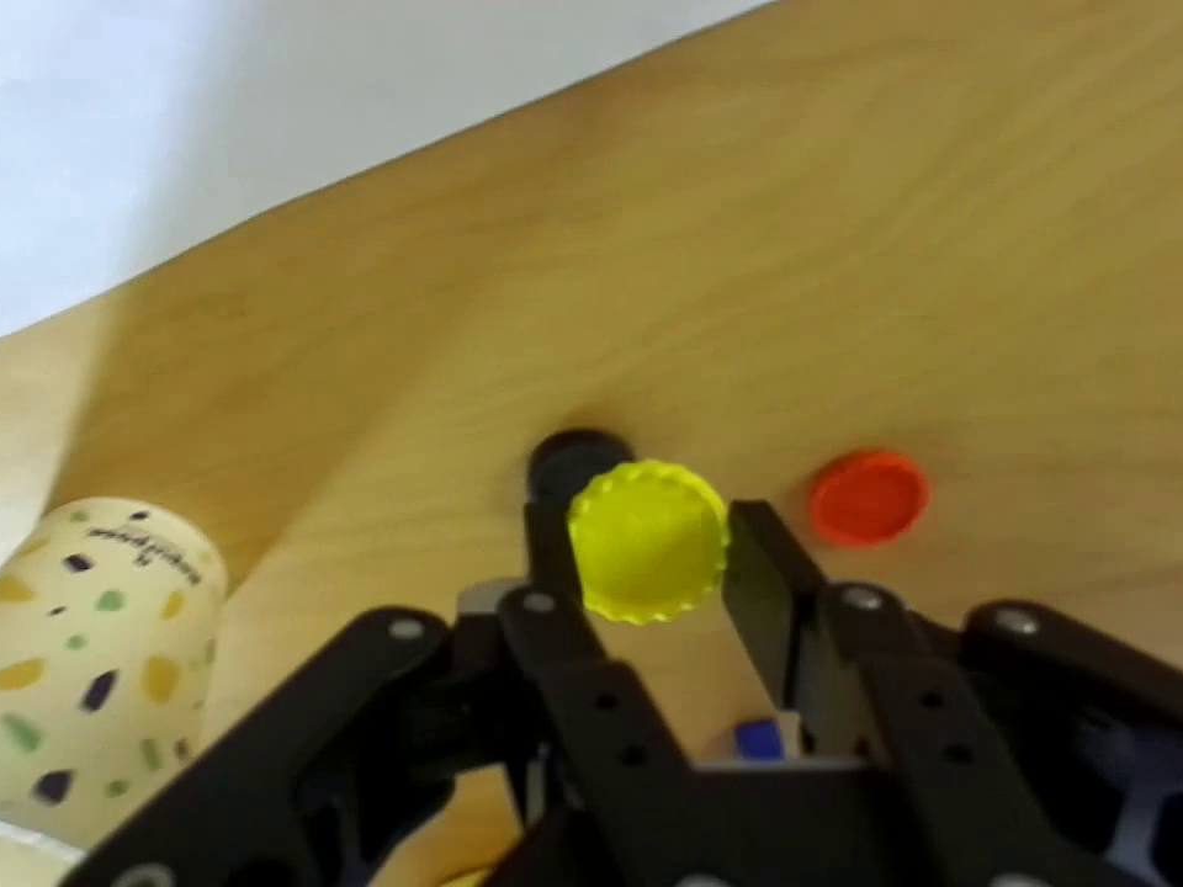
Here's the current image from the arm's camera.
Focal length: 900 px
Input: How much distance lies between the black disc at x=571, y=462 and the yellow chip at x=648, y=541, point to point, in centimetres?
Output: That's roughly 7.5 centimetres.
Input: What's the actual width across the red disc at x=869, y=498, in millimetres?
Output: 31 millimetres
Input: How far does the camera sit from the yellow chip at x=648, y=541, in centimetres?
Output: I'd estimate 16.6 centimetres.
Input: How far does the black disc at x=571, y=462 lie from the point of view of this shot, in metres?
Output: 0.239 metres.
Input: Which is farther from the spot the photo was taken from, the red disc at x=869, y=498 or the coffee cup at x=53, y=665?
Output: The red disc is the more distant one.
